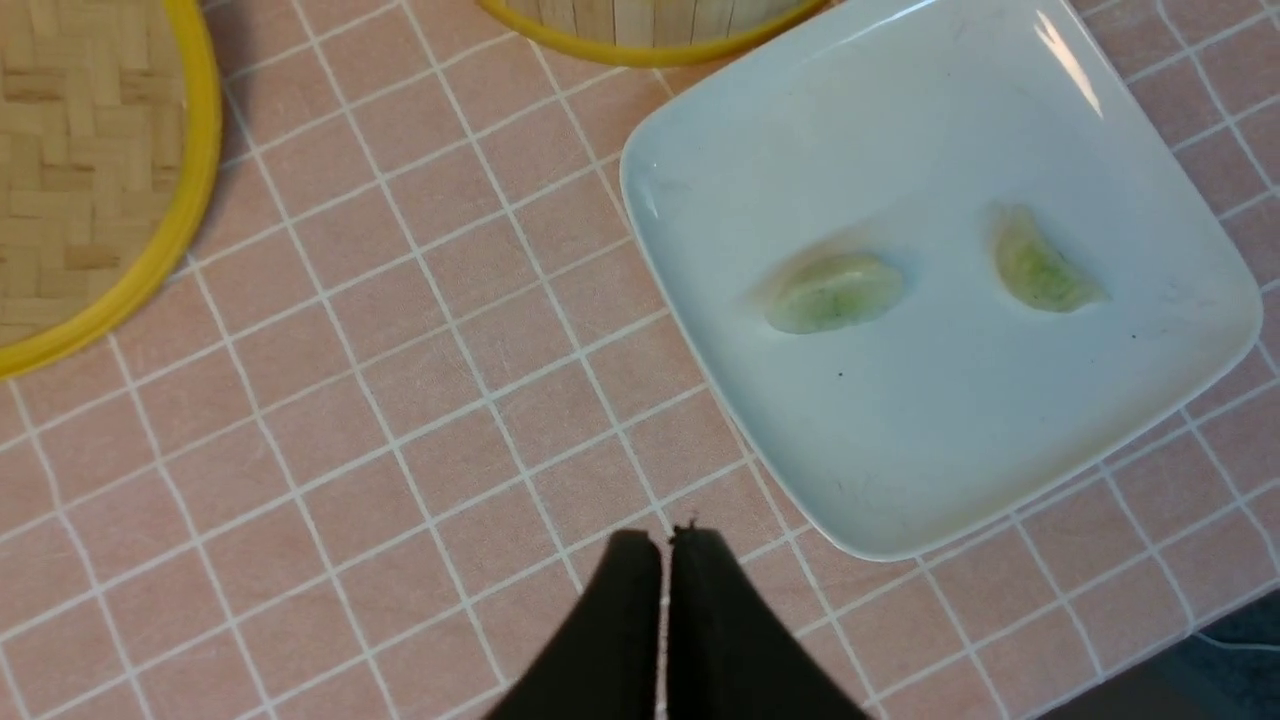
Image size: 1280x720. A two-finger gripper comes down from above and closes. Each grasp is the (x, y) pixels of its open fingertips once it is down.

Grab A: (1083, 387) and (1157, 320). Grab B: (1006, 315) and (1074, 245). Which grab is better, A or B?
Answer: B

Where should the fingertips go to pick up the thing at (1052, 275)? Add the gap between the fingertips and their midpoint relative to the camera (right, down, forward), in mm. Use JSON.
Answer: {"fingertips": [[1025, 340], [1072, 216]], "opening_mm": 65, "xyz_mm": [188, -43, 420]}

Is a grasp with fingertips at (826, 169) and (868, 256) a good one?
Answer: No

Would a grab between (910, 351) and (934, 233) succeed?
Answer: No

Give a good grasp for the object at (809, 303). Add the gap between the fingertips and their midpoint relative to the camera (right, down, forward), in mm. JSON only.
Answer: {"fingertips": [[754, 313], [911, 273]], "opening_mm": 75, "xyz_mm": [88, -36, 417]}

